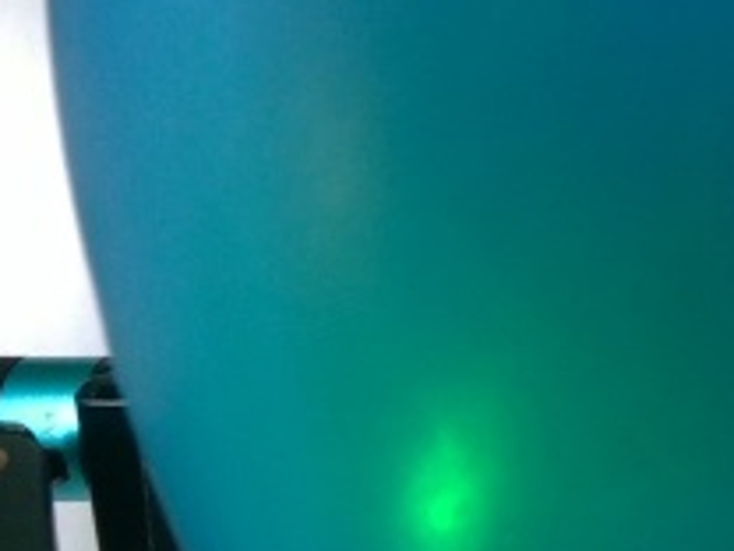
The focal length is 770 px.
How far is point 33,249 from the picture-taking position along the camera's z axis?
0.216m

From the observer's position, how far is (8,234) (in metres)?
0.219

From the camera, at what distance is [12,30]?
9.99 inches

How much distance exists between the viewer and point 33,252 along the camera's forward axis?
0.216 metres

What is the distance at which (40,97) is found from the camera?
24.0 cm

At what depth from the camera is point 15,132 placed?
0.235 m

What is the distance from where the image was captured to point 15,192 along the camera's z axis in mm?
225

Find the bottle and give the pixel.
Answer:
(601,277)
